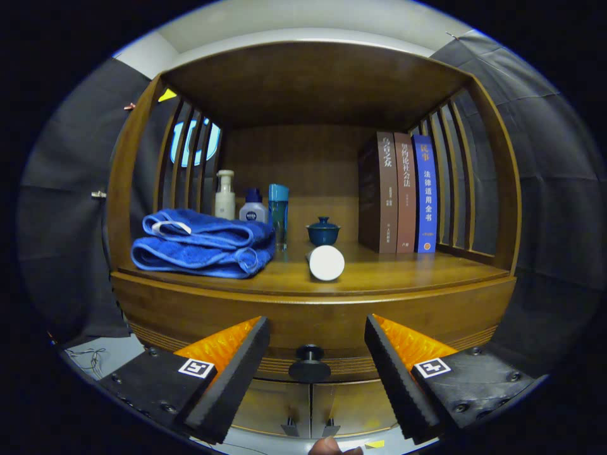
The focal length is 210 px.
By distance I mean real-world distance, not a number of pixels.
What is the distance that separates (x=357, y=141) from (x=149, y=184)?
98.3 cm

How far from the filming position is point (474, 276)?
176mm

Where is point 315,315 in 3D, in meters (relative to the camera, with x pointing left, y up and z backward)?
(-0.009, -0.086, -0.161)

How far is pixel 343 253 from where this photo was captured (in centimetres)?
36.2

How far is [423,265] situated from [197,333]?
30.2 cm

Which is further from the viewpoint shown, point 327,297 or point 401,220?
point 401,220

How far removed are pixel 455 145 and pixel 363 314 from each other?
0.40 metres

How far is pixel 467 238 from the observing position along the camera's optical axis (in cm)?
26.6

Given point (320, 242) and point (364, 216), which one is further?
point (364, 216)

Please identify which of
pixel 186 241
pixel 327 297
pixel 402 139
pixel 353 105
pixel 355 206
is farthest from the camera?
pixel 355 206

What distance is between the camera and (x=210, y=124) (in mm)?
426

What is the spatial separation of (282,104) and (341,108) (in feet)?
0.45

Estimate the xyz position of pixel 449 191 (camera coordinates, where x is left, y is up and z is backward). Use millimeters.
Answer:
(-295, 90, -340)

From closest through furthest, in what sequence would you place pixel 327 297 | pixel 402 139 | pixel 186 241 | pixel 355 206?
pixel 327 297 → pixel 186 241 → pixel 402 139 → pixel 355 206

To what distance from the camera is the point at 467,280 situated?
0.554 ft

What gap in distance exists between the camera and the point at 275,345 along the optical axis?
0.16 m

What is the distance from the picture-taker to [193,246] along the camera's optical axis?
0.21m

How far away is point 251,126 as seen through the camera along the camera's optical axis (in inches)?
19.75

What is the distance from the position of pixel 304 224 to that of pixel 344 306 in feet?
1.23

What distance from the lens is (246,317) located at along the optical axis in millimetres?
165

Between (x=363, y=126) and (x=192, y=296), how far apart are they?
57.9 cm

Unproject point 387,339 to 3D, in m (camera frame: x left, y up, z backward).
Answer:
(-0.047, -0.073, -0.094)

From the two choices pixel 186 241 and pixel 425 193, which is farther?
pixel 425 193
